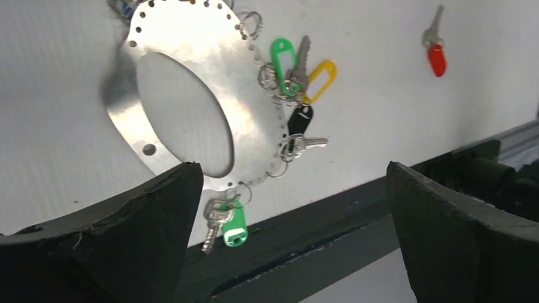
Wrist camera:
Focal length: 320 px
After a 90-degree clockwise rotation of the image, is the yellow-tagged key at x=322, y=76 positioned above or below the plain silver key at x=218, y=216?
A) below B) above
A)
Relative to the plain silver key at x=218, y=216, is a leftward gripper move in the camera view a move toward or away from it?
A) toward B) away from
A)
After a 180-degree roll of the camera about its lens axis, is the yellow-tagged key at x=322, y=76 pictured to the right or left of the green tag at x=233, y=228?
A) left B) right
A)
